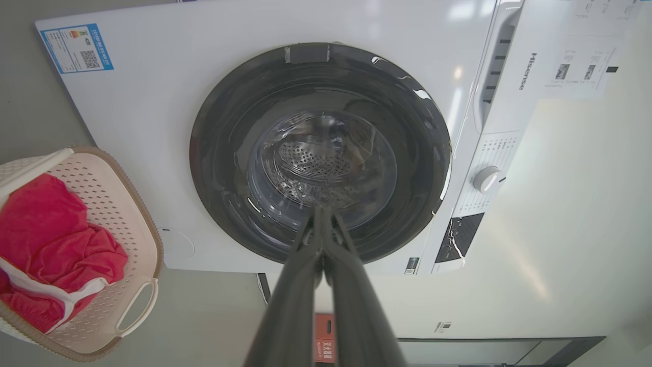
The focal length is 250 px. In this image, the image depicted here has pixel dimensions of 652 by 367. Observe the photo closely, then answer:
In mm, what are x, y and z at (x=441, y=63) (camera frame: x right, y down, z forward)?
(184, -175, 382)

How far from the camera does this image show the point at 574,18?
35.2 cm

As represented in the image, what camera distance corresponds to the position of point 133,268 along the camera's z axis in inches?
19.14

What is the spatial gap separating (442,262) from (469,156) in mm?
305

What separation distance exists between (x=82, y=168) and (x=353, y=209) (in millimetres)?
508

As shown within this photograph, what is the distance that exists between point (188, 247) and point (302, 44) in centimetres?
57.2

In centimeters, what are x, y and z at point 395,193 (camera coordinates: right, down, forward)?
(14.8, 3.8, 51.9)

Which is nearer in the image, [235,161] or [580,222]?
[235,161]

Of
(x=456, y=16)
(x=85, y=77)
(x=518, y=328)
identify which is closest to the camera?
(x=456, y=16)

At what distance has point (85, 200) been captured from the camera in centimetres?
44.1

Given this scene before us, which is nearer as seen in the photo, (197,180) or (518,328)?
(197,180)

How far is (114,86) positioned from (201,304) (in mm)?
775

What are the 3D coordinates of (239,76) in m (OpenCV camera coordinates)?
(-0.132, -0.154, 0.383)

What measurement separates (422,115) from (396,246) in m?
0.30

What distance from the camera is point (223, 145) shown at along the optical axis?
459 mm

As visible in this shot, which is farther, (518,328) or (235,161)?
(518,328)

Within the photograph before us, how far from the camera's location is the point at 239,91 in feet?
1.31

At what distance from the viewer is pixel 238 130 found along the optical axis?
44.9cm

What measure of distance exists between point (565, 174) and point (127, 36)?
1221 millimetres

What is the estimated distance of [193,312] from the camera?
2.718 ft

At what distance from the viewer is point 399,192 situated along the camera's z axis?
51.3 centimetres

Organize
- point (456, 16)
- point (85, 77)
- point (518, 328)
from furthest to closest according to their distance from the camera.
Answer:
1. point (518, 328)
2. point (85, 77)
3. point (456, 16)

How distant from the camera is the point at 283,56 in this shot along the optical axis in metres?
0.36
